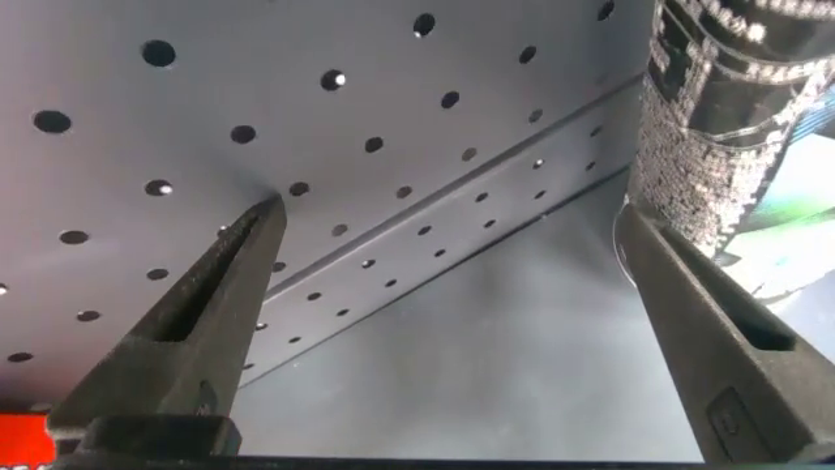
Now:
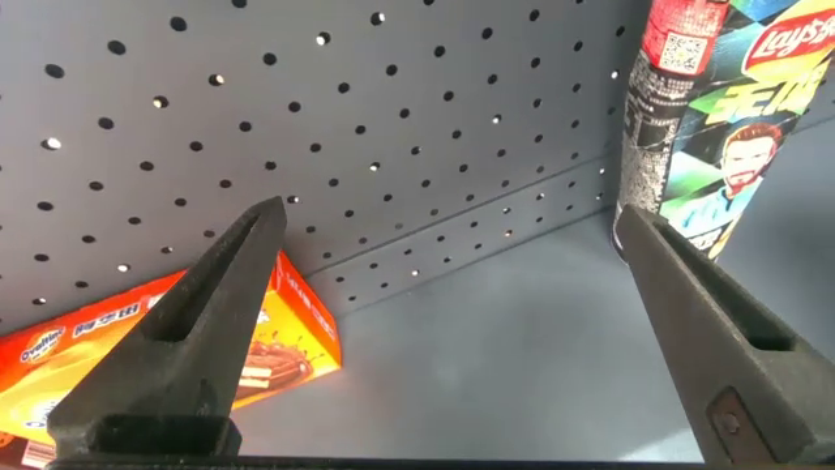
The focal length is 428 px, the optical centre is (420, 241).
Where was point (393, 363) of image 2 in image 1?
out of view
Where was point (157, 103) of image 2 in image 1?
out of view
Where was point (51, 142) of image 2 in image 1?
out of view
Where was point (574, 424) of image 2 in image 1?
out of view
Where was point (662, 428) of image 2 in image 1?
out of view
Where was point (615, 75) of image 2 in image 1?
out of view
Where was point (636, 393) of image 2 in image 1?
out of view
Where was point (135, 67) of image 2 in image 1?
out of view
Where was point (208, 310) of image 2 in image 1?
on the gripper
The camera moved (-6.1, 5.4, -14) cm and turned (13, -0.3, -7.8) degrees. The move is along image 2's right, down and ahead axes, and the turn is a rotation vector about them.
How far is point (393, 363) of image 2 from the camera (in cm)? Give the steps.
Match in image 1: out of view, so can't triangulate
Estimated depth ≈ 29.3 cm
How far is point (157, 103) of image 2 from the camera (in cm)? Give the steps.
Match in image 1: out of view, so can't triangulate
Estimated depth ≈ 18.2 cm
